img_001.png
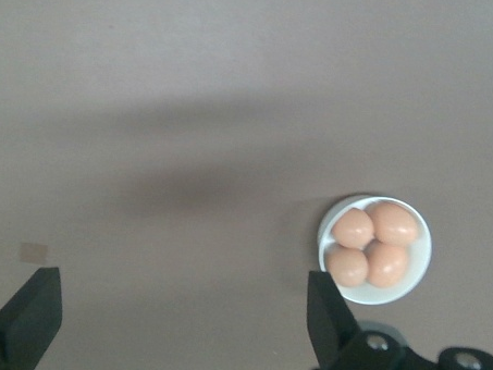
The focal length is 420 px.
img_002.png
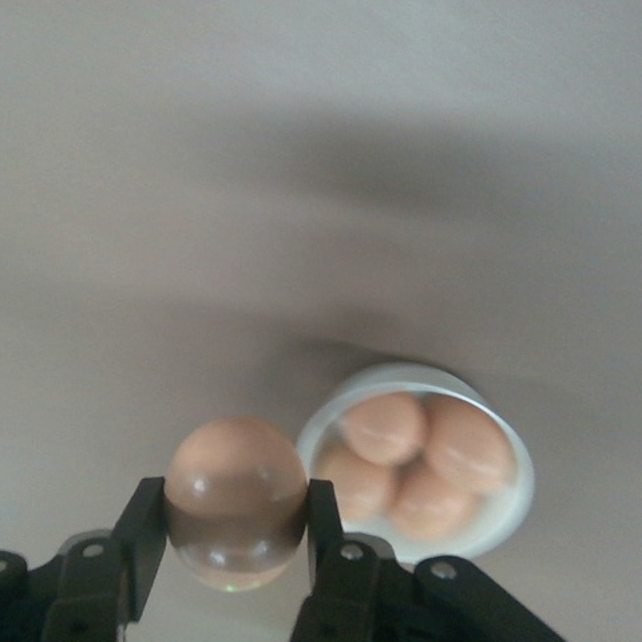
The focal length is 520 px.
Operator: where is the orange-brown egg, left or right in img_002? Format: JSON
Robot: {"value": "right"}
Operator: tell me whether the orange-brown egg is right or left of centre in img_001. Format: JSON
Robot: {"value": "right"}
